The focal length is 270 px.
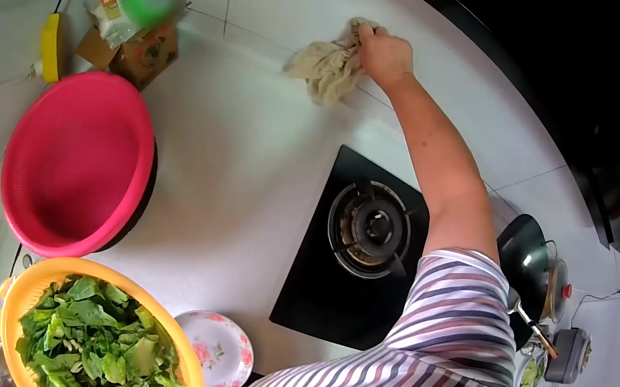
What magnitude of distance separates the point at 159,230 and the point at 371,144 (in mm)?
492

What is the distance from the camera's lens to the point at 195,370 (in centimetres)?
22.5

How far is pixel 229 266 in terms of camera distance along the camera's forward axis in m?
0.460

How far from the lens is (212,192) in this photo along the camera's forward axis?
1.586 ft

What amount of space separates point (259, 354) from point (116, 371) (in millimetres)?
284

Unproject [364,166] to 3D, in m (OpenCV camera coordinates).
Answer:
(0.123, -0.061, 0.609)

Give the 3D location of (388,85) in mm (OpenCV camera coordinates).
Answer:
(119, -161, 373)

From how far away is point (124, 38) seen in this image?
0.342 m

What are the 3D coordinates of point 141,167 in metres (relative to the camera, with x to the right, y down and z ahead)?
(-0.232, -0.036, 0.324)

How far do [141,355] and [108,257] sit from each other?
25.7 centimetres

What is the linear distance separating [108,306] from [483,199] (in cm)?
43.9

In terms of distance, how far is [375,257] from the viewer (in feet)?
1.831

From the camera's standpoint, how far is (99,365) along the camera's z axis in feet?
0.667

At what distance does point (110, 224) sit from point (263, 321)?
1.049ft

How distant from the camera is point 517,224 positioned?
622mm

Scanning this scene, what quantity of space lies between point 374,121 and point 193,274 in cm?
52.0

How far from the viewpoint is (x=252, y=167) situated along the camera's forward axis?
517 mm

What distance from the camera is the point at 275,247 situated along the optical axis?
0.496 meters
